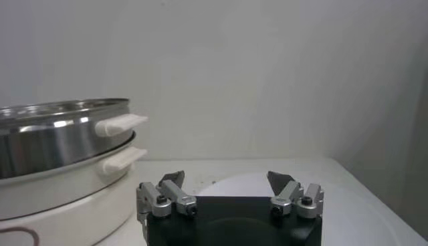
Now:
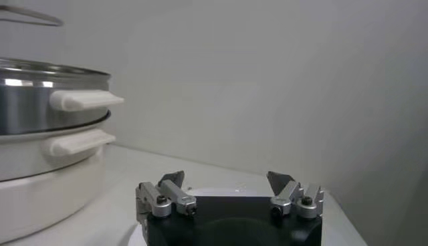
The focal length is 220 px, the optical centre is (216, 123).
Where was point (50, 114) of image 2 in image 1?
[97, 141]
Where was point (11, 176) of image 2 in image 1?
[79, 196]
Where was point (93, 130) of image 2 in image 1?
[128, 148]
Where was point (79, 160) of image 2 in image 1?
[122, 175]
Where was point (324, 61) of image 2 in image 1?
[307, 47]
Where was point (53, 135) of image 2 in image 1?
[102, 157]
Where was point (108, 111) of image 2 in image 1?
[132, 131]
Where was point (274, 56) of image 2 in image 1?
[262, 51]
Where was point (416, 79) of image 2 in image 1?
[391, 45]
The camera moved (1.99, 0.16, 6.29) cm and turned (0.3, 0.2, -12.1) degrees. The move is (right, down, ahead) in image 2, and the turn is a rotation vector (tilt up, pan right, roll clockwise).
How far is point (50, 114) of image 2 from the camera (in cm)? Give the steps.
In image 1: (97, 141)
Lens distortion: small
With the camera's turn undone = (97, 141) rotated by (-0.3, -0.2, 12.1) degrees = (95, 117)
Shift in x = 95 − 50 = 45 px
Pixels from centre = 95 − 216 = -121 px
Depth = (focal length × move right − pixels from centre × move ahead) / shift = (220 × 1.99 − (-121) × 6.29) / 45 = (437.8 − (-761.09)) / 45 = 1198.89 / 45 = 26.6 cm
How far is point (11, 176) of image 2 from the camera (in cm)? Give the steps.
In image 1: (79, 196)
Lens distortion: small
With the camera's turn undone = (79, 196) rotated by (-0.3, -0.2, 12.1) degrees = (65, 167)
Shift in x = 65 − 11 = 54 px
Pixels from centre = 65 − 216 = -151 px
Depth = (focal length × move right − pixels from centre × move ahead) / shift = (220 × 1.99 − (-151) × 6.29) / 54 = (437.8 − (-949.79)) / 54 = 1387.59 / 54 = 25.7 cm
